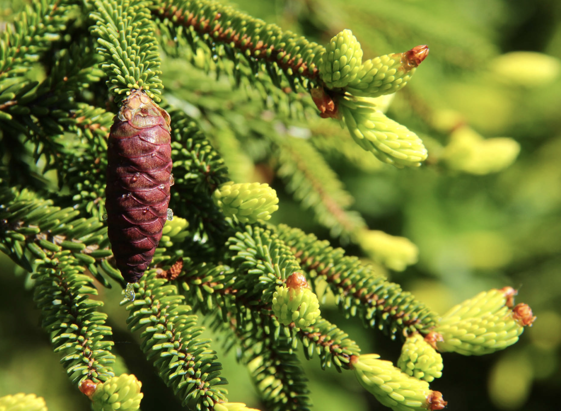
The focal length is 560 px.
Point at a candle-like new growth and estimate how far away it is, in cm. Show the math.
Location: (482, 324)
Edge pixels: (436, 342), (530, 310)
Span in pixels = √((530 − 436)² + (342 − 310)²) = 99 px
Actual span ≈ 3.3 cm
Depth = focal length × actual span / span in pixels = 560 × 3.3 / 99 = 18.7 cm
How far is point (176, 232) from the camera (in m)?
0.187
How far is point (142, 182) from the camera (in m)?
0.160
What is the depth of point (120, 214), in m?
0.161
